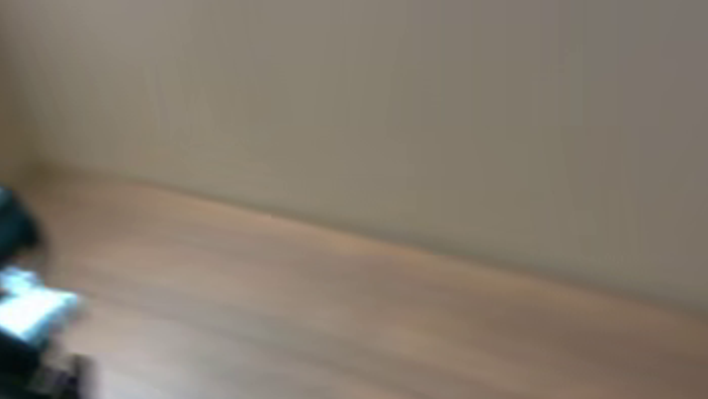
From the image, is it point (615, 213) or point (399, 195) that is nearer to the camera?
point (615, 213)

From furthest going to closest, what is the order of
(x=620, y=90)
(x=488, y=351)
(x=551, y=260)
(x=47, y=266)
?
(x=47, y=266)
(x=551, y=260)
(x=488, y=351)
(x=620, y=90)

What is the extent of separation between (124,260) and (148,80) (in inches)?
10.35

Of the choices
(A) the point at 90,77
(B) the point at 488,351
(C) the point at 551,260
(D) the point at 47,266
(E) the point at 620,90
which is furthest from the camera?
(A) the point at 90,77

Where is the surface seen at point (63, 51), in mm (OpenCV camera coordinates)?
(-446, -228, 967)

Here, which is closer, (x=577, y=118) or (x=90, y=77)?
(x=577, y=118)

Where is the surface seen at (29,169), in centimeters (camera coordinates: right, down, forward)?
(-57.6, -5.5, 110.2)

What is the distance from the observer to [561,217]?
78.0cm

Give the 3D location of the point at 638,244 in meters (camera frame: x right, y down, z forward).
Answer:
(0.304, 0.050, 0.757)

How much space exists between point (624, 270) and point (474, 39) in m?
0.312

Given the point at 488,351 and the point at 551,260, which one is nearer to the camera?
the point at 488,351

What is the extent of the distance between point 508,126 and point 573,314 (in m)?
0.226

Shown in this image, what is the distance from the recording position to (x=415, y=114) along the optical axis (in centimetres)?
78.6

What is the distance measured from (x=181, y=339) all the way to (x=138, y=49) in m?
0.419

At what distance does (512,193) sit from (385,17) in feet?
0.813

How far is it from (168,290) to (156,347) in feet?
0.330

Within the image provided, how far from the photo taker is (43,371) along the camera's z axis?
494mm

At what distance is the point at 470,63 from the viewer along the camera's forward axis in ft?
2.382

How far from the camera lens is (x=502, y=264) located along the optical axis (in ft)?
2.775

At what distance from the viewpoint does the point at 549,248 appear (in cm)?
80.8

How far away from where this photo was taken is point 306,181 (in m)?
0.909

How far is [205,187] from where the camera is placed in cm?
100.0

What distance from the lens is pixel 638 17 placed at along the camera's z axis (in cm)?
63.8
